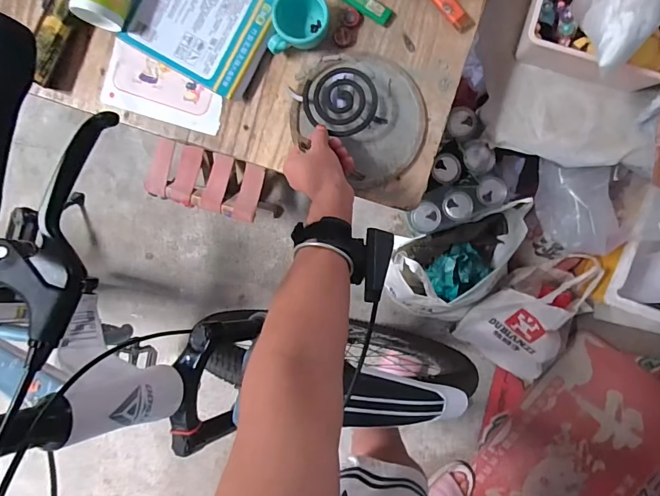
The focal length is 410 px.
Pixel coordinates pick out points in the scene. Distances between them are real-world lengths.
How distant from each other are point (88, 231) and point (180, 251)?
0.766 feet

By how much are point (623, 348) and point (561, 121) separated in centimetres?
70.5

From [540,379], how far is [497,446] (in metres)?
0.22

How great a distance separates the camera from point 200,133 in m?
0.56

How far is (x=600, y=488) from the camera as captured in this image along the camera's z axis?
104.2cm

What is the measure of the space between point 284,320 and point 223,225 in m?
0.85

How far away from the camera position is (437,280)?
2.573 ft

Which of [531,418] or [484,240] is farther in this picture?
[531,418]

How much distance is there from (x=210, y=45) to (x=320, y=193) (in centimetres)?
26.8

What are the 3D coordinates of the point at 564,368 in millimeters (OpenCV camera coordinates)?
(598, 304, 1002)

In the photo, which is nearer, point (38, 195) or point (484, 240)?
point (484, 240)

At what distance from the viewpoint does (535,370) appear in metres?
0.96

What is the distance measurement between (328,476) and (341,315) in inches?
5.02

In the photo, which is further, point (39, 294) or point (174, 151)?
point (174, 151)

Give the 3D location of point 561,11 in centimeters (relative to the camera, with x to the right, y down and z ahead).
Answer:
(33.8, -34.4, 55.5)

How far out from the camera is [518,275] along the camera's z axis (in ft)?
2.94

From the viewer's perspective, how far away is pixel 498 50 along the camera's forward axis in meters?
0.62

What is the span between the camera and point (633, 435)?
3.304 ft

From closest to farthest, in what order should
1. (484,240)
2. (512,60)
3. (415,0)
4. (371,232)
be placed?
1. (371,232)
2. (415,0)
3. (512,60)
4. (484,240)

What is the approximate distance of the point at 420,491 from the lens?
0.62 meters

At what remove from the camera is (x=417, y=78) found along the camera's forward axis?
530mm

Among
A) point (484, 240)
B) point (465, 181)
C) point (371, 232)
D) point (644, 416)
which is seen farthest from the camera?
point (644, 416)

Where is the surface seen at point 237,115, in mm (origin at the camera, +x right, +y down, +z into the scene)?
(-122, -178, 557)
